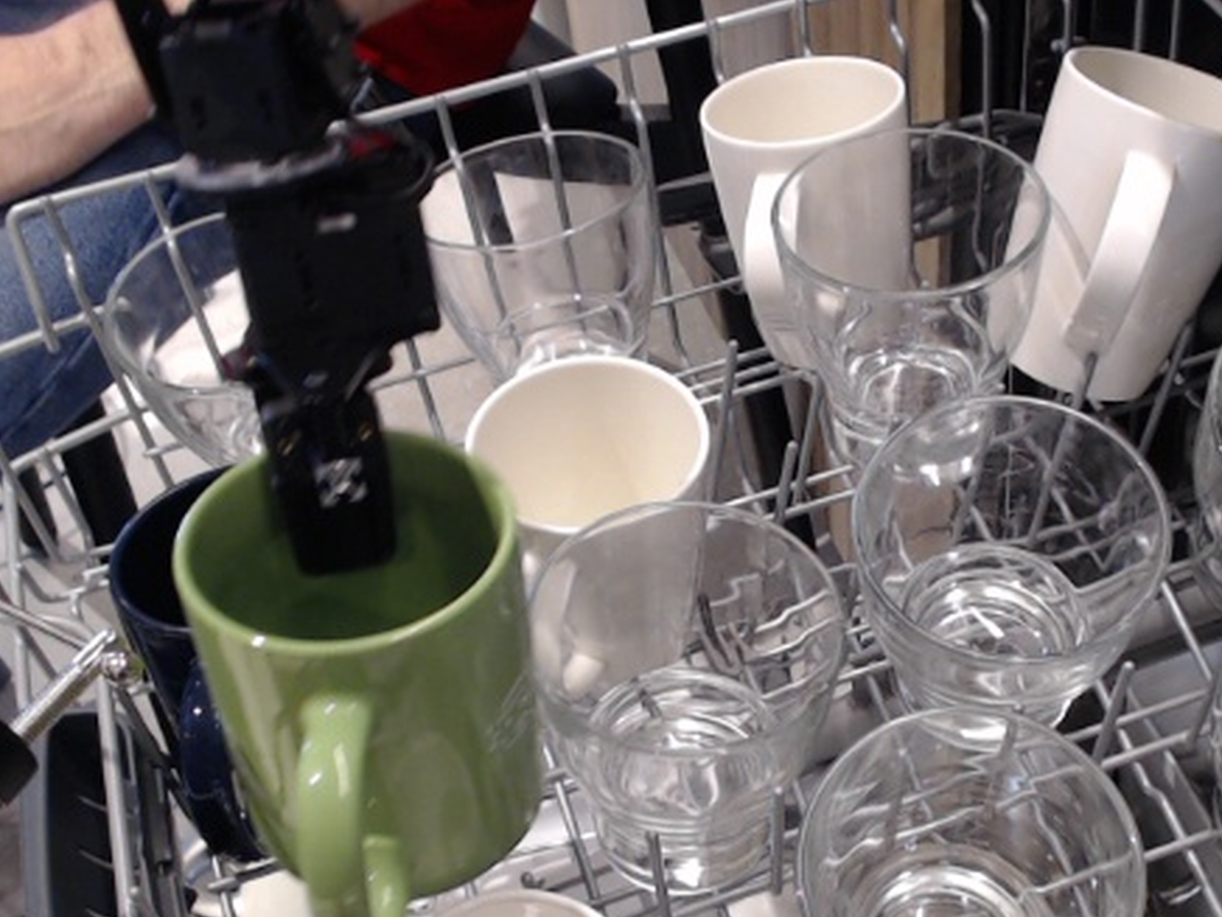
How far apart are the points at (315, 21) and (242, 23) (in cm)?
1.7
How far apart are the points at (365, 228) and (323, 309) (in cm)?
2.3
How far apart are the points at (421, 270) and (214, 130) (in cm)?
5.9
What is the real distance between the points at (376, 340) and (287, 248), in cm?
3.1
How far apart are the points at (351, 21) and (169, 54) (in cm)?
4.9
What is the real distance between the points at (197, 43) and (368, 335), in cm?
8.0
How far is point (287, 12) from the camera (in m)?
0.404
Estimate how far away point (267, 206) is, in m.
0.412
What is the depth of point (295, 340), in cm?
43.0
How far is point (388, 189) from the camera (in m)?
0.420
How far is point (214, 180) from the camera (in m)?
0.406
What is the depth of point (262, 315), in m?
0.424
